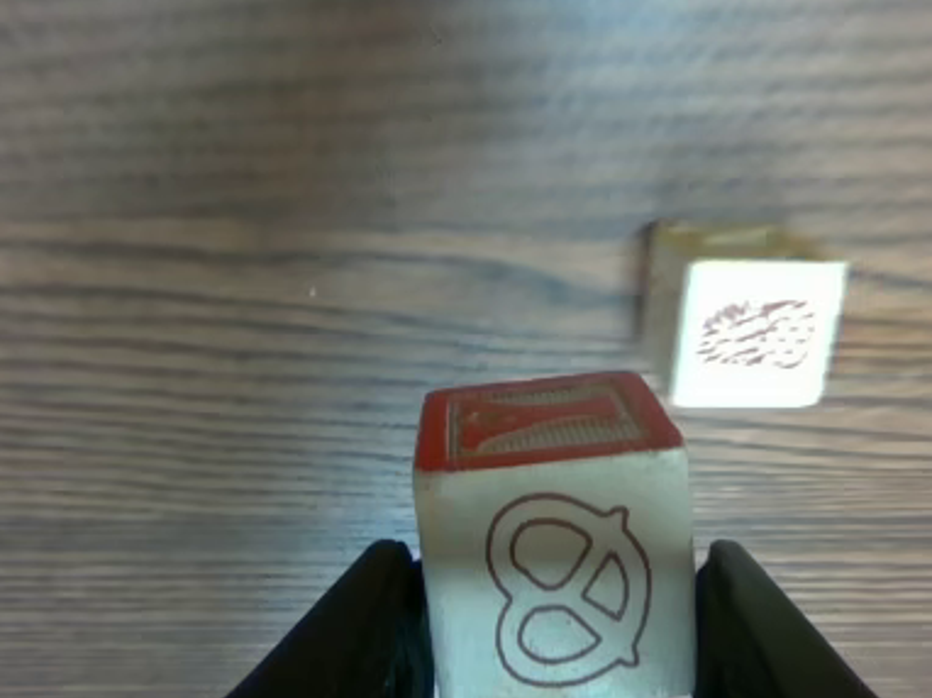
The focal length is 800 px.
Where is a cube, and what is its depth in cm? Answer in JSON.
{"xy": [550, 464], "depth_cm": 8.6}
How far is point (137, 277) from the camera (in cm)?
16.8
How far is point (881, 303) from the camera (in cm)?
18.8
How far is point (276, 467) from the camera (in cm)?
18.7
